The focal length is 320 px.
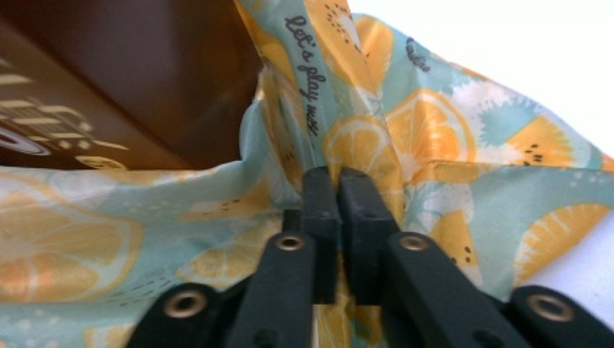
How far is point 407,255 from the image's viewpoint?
0.063 metres

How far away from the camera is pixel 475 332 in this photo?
1.80 inches

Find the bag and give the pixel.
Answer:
[435, 131]

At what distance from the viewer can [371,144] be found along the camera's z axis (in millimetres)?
96

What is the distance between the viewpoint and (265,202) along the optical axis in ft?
0.407

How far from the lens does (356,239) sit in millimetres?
73

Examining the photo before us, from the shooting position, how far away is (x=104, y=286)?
0.372ft

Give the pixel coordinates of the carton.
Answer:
(109, 87)
